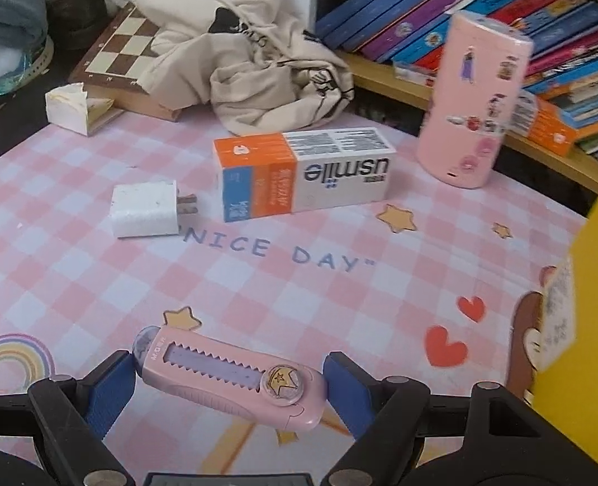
(1) I'd like the distance from the camera to the spot at pixel (309, 282). Give it in m. Reply in plain English.
Solution: Estimated at 0.295 metres.
(2) Length of the straight line joining the spot at pixel (538, 72) and the spot at pixel (309, 282), in m? Reply in plain English.
Solution: Best guess: 0.400 metres.
(3) Depth comparison between the spot at pixel (415, 421) and the spot at pixel (25, 69): which is farther? Reply in plain English.
Solution: I think the spot at pixel (25, 69).
(4) Does the spot at pixel (250, 153) lie beyond 0.73 metres of the camera? Return a boolean.
Solution: False
(5) Depth reading at the spot at pixel (538, 72), in m? Reply in plain English.
Solution: The spot at pixel (538, 72) sits about 0.426 metres away.
